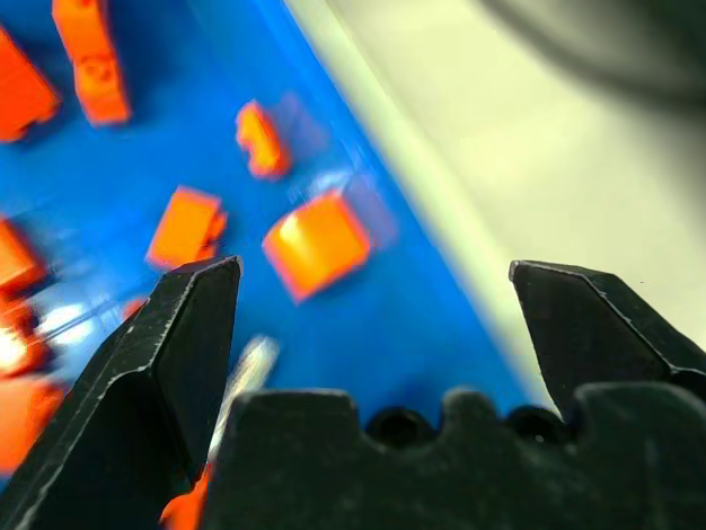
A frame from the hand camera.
Between pixel (x=97, y=90) and pixel (x=606, y=170), which is at greater depth?
[A] pixel (x=97, y=90)
[B] pixel (x=606, y=170)
[B]

Depth estimate for pixel (x=591, y=138), please.
[A] 258 mm
[B] 164 mm
[A]

From this vantage point, how far off is pixel (x=125, y=82)?
[A] 291 mm
[B] 198 mm
[B]

Would you say pixel (x=296, y=436) sits under 120 mm away from the camera?
[A] No
[B] Yes
[B]

